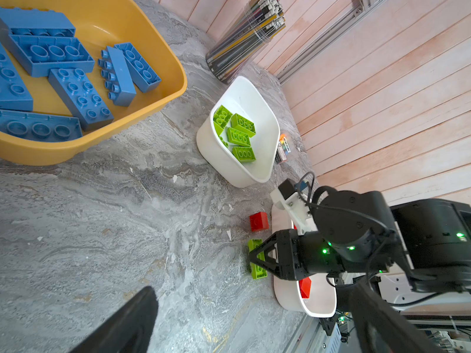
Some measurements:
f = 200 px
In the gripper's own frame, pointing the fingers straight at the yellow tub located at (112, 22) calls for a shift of 20.5 centimetres left and 15.5 centimetres up.
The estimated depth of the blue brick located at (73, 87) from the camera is 22.9 centimetres.
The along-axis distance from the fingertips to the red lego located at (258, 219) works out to 26.5 centimetres.
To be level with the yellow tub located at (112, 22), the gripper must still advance 30.6 centimetres.
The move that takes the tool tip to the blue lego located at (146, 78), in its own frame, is 16.3 centimetres left, 8.4 centimetres up and 28.5 centimetres forward.
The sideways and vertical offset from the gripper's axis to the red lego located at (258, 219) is 1.4 centimetres right and 15.6 centimetres down.
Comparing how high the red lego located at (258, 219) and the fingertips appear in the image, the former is higher.
